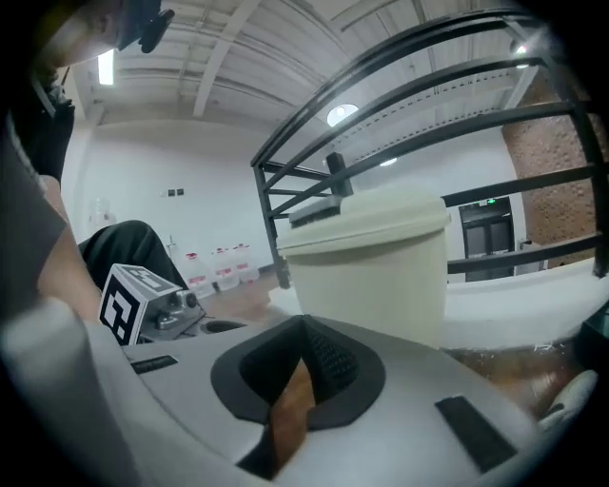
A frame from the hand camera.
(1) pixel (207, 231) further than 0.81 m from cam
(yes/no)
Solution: Yes.
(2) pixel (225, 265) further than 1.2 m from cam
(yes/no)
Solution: Yes.
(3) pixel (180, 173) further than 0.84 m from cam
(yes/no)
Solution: Yes.
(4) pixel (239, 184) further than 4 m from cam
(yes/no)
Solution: No.
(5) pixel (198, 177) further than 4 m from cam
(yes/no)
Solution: No.
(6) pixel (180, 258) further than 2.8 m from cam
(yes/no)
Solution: No.
